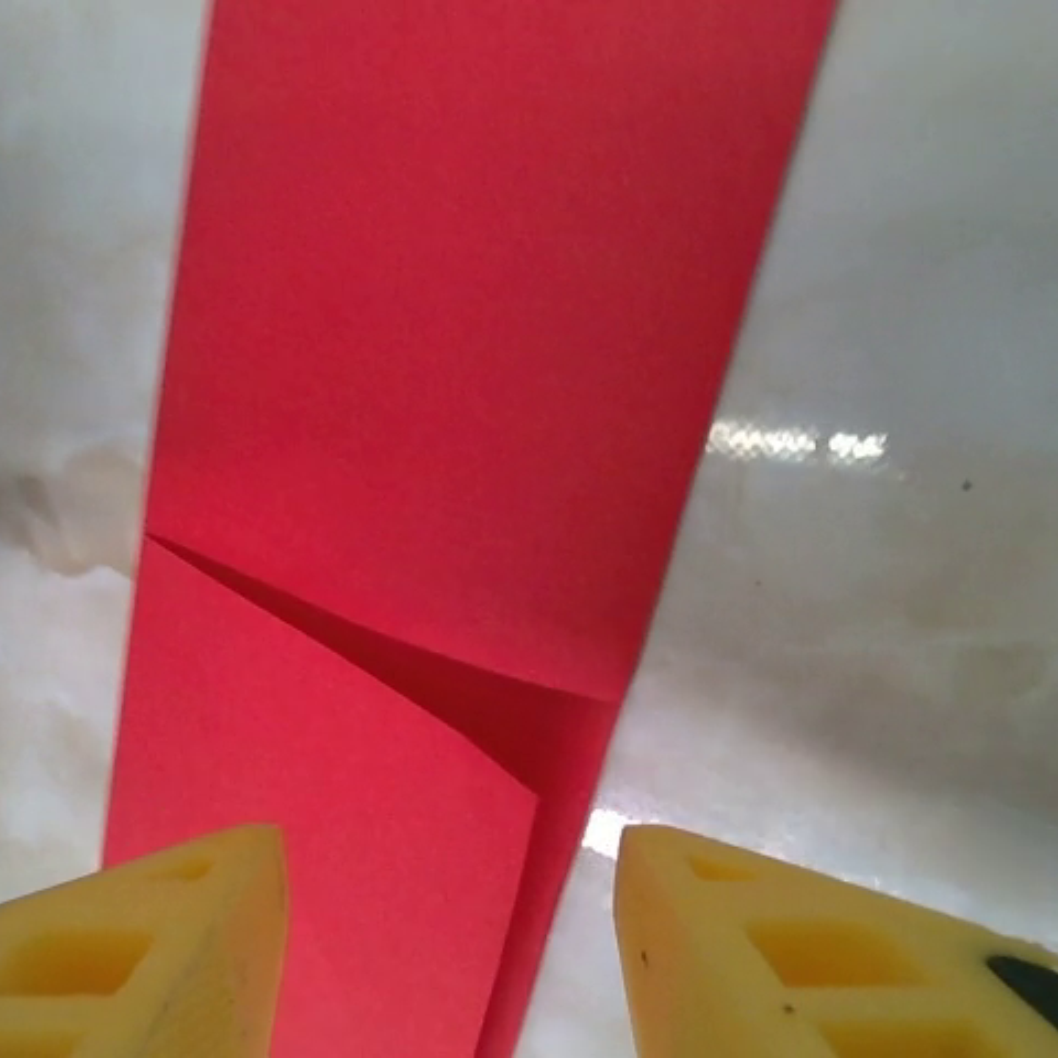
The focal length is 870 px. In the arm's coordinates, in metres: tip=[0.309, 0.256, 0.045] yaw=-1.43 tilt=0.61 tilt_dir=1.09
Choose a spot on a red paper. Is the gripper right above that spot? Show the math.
Red paper: at (474, 230)
Spot straight below the gripper: (573, 762)
Offset right in the image ≈ -0.014 m
Offset up in the image ≈ 0.075 m
Image right, in the arm's axes = (cos(yaw), sin(yaw)) = (cos(-1.43), sin(-1.43)) = (0.140, -0.990)
Image up, in the arm's axes = (-sin(yaw), cos(yaw)) = (0.990, 0.140)
Move = offset right · image right + offset up · image up = -0.014 · (0.140, -0.990) + 0.075 · (0.990, 0.140) = (0.072, 0.024) m
Target = tip + move = (0.309, 0.256) + (0.072, 0.024) = (0.381, 0.280) m
Distance to move = √(0.072² + 0.024²) = 0.076 m
Lined up (within 0.02 m)? 0.076 ≥ 0.02, so no
